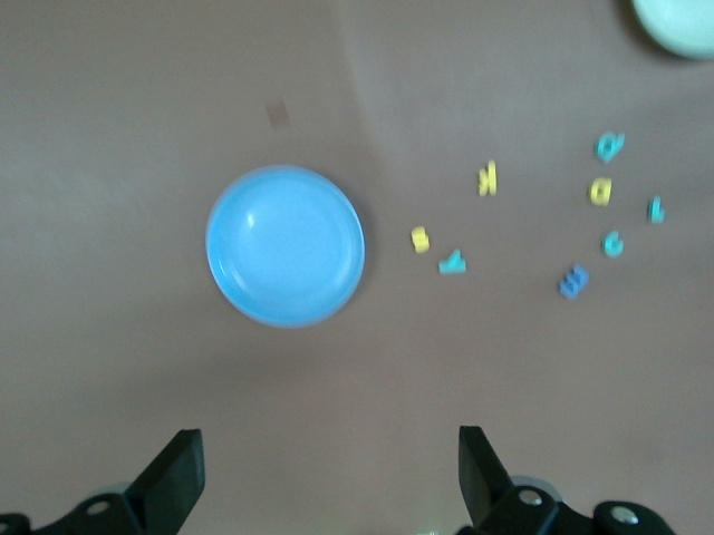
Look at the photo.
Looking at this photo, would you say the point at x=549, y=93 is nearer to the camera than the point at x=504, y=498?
no
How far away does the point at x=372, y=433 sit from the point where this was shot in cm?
Roughly 61.7 centimeters.
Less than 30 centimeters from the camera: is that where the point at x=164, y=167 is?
no
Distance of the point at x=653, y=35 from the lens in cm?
Roughly 50.3 centimeters from the viewpoint.
